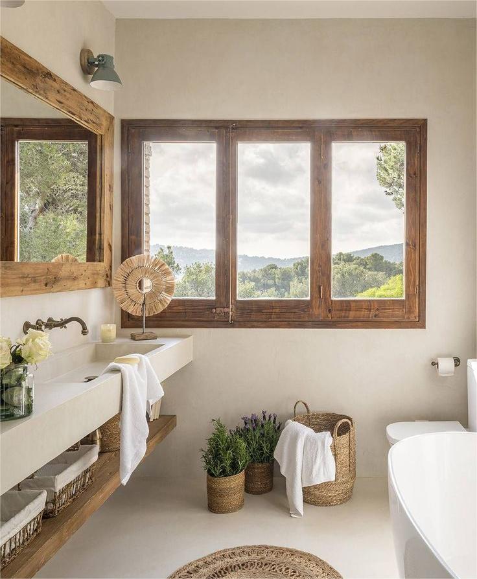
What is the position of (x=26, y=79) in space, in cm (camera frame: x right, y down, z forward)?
(-91, -90, 215)

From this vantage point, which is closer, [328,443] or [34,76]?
[34,76]

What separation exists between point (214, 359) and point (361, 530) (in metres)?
1.27

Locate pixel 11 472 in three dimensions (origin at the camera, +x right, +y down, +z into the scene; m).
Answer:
(-0.60, 0.49, 1.32)

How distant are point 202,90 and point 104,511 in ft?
8.40

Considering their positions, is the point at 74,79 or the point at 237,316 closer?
the point at 74,79

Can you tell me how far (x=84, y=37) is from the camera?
2734 millimetres

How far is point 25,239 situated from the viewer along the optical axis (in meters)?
2.16

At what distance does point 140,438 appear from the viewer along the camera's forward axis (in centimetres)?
209

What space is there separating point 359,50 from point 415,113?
0.52m

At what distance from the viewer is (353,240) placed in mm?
3145

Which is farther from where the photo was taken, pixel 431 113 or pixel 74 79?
pixel 431 113

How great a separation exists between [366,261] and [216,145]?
3.94 ft

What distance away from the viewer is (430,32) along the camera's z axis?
3.07m

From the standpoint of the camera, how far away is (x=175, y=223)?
320 cm

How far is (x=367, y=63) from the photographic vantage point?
3.09m

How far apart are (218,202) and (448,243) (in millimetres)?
1459

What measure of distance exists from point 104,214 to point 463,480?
7.81ft

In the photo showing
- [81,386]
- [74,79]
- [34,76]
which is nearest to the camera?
[81,386]

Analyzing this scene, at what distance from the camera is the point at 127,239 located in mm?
3182

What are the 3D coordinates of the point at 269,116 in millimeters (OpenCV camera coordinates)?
(193, -1085, 3119)

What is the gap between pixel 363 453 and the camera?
315 cm

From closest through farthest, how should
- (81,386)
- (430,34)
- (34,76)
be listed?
(81,386), (34,76), (430,34)
